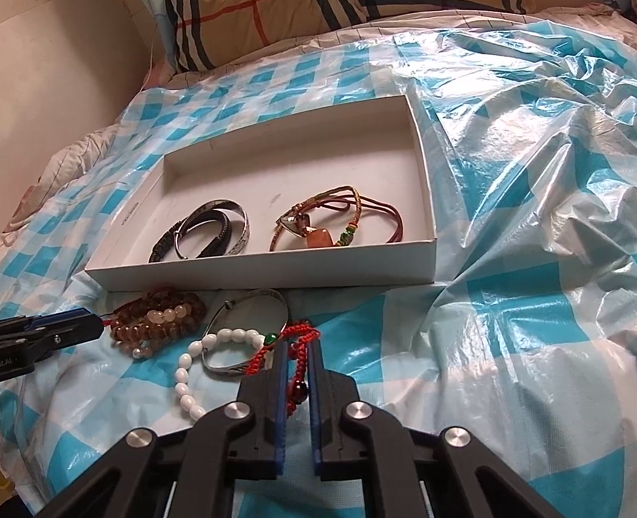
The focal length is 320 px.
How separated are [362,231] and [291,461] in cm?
15.0

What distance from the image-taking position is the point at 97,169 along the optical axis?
1.898ft

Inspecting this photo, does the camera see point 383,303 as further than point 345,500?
Yes

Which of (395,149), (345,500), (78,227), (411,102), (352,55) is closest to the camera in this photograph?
(345,500)

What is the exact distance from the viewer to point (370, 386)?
4.96 inches

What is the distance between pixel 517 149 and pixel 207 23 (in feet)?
3.315

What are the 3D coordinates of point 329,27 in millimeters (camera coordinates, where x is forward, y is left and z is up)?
(743, -45, 685)

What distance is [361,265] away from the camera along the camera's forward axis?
0.166 m

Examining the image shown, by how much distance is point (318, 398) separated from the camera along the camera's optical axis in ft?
0.278

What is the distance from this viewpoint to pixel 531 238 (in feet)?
0.484

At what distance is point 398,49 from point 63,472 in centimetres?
74.7

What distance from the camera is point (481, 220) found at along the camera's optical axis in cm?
17.3

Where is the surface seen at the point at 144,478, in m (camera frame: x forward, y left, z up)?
(0.050, 0.039, -0.049)

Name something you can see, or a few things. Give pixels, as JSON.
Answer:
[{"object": "silver bangle", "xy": [252, 304]}, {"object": "red cord bracelet", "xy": [301, 392]}, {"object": "white bead bracelet", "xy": [199, 381]}]

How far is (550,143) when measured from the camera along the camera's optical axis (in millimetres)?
180

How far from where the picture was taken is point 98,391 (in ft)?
0.498

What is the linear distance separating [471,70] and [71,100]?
1.149 m

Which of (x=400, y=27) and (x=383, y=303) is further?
(x=400, y=27)
